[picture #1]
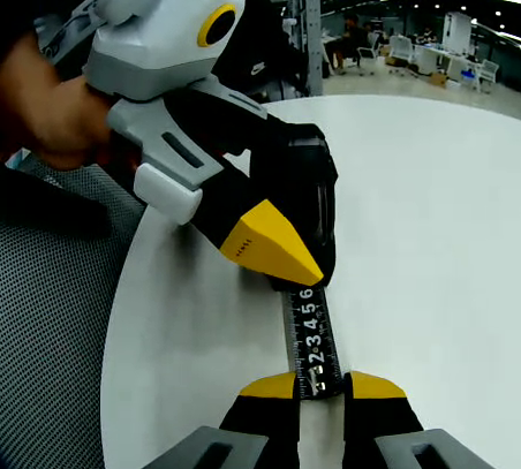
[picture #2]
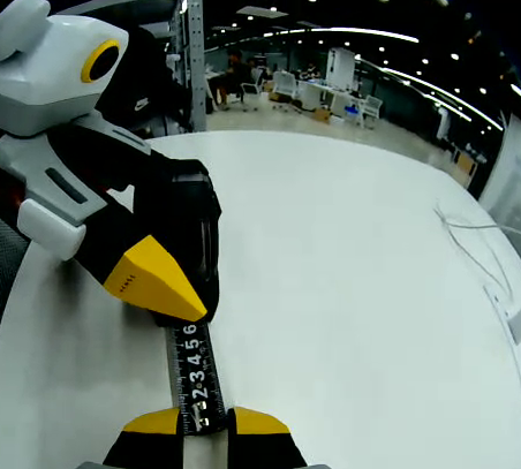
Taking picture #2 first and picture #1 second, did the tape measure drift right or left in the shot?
Right
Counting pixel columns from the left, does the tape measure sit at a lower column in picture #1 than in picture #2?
No
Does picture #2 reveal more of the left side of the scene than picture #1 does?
No
